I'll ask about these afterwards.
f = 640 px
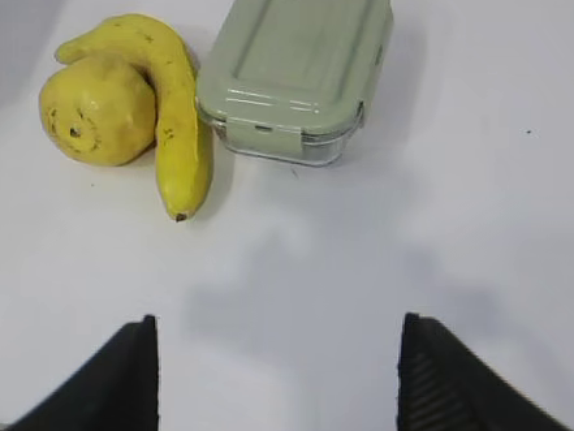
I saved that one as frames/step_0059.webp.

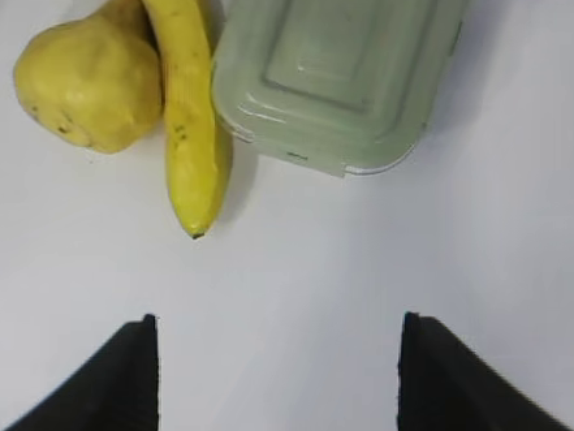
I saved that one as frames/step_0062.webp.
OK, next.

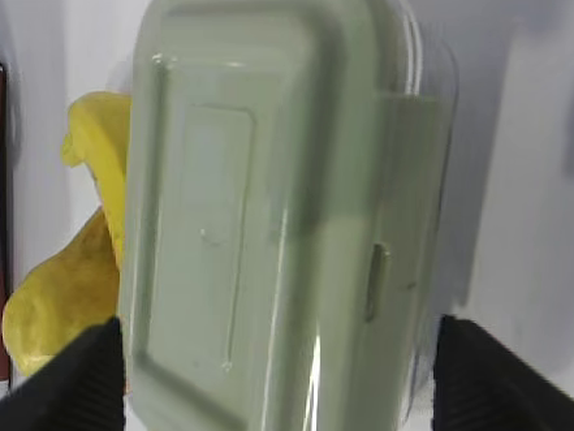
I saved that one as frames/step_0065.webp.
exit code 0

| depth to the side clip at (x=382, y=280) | 5.6 inches |
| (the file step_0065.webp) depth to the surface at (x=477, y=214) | 7.1 inches |
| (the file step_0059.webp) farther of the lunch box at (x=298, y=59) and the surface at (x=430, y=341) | The lunch box at (x=298, y=59) |
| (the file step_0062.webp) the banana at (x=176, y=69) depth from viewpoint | 12.7 inches |
